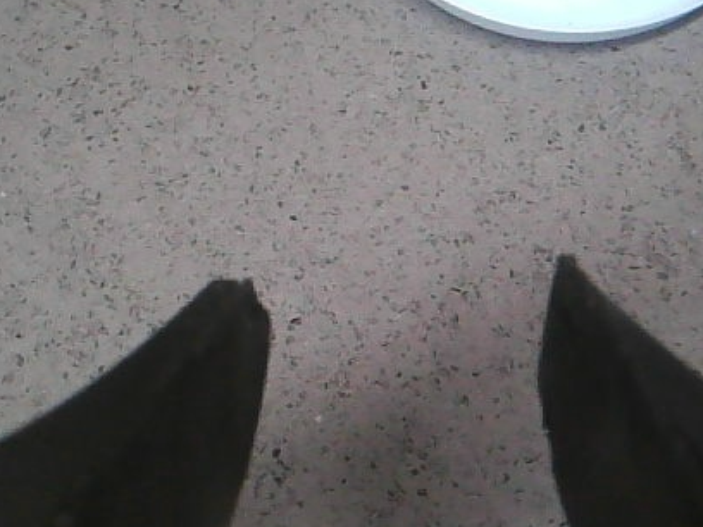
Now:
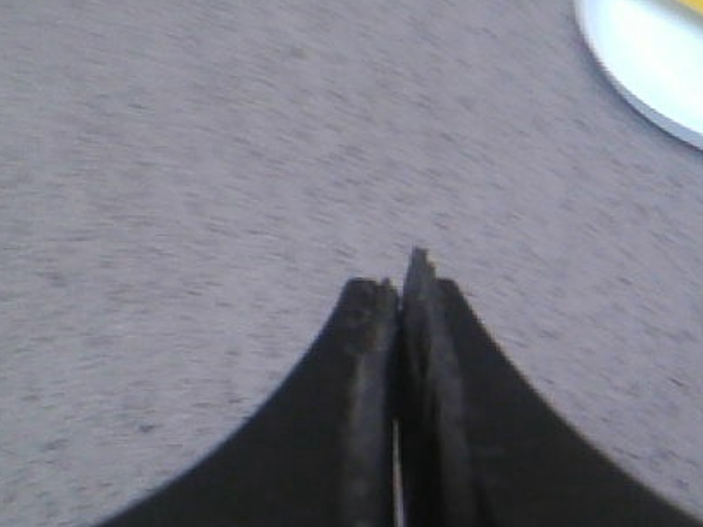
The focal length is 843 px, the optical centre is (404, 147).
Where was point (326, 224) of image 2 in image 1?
[72, 168]
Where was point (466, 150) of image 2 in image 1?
[227, 57]
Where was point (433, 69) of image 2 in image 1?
out of view
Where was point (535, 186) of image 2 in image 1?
[306, 91]
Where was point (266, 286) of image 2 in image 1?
[7, 252]
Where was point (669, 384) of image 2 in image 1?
[452, 295]
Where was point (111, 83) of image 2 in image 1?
out of view
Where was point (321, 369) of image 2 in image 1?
on the gripper
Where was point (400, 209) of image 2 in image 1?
[157, 137]
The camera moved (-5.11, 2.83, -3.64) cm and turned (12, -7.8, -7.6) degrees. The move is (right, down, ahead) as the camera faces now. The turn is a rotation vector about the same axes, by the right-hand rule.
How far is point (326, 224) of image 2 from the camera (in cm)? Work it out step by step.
In image 1: (72, 168)
Lens distortion: small
Without the rotation = (72, 168) rotated by (-12, 7.8, 7.6) degrees = (182, 307)
Parallax in x = 182 - 326 = -144 px
Pixels from centre = 182 - 404 = -222 px
Depth = (focal length * move right - pixels from centre * move ahead) / parallax = (843 * (-5.11) - (-222) * (-3.64)) / (-144) = (-4307.73 - 808.08) / (-144) = -5115.81 / (-144) = 35.5 cm
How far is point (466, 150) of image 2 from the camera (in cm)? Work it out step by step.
In image 1: (227, 57)
Lens distortion: small
Without the rotation = (227, 57) rotated by (-12, 7.8, 7.6) degrees = (346, 219)
Parallax in x = 346 - 466 = -120 px
Pixels from centre = 346 - 404 = -58 px
Depth = (focal length * move right - pixels from centre * move ahead) / parallax = (843 * (-5.11) - (-58) * (-3.64)) / (-120) = (-4307.73 - 211.12) / (-120) = -4518.85 / (-120) = 37.7 cm
